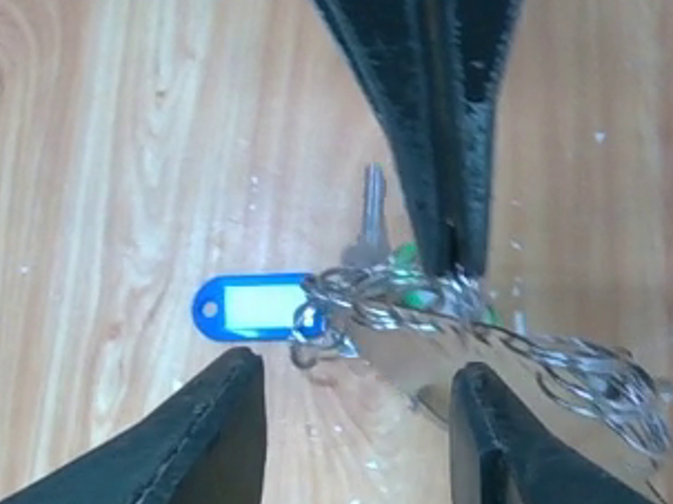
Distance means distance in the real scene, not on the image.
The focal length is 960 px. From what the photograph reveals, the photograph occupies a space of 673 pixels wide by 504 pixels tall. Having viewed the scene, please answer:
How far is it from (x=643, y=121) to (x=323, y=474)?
0.160 metres

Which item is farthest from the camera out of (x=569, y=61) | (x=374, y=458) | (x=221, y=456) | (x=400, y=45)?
(x=569, y=61)

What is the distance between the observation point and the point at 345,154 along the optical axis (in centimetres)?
33.4

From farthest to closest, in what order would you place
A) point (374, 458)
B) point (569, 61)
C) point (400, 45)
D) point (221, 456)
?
1. point (569, 61)
2. point (374, 458)
3. point (400, 45)
4. point (221, 456)

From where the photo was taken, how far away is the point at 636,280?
12.12 inches

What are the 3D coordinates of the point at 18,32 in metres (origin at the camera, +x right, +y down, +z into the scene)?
(-0.119, -0.083, 0.367)

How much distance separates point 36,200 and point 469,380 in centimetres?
25.3

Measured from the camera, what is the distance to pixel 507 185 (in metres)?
0.323

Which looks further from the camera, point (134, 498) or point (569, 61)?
point (569, 61)

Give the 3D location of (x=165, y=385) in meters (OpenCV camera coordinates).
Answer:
(-0.057, 0.045, 0.324)

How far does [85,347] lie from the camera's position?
33.2 cm

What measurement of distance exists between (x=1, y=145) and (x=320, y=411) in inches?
6.09

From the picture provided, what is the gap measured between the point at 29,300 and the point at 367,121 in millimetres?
134

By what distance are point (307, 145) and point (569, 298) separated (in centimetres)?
10.5

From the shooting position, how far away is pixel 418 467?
304mm

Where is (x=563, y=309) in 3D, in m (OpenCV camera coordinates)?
(0.075, 0.019, 0.309)

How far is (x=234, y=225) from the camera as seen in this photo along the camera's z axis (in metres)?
0.335

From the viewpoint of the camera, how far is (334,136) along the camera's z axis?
1.104 feet

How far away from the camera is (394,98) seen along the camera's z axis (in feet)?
0.496

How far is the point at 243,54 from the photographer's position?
13.79 inches

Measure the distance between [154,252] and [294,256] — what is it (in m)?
0.050

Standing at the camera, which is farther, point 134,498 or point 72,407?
point 72,407

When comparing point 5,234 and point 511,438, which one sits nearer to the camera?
point 511,438
